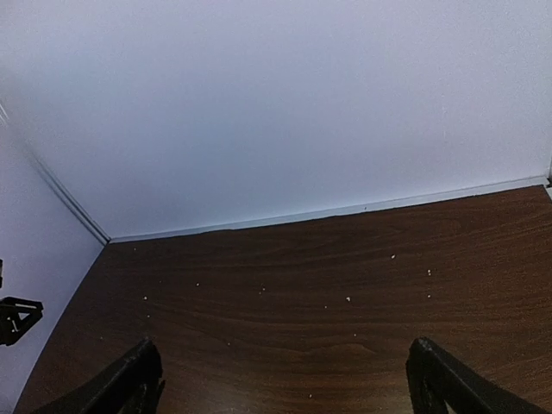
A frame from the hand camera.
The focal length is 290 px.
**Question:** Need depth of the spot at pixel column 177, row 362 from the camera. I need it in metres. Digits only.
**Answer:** 0.392

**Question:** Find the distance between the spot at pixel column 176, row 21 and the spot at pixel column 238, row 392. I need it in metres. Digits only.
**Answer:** 0.527

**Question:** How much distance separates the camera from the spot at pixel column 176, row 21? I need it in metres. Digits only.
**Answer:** 0.361

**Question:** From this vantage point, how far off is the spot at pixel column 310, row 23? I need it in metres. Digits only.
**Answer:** 0.329

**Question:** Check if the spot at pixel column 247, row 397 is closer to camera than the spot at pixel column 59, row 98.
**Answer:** yes

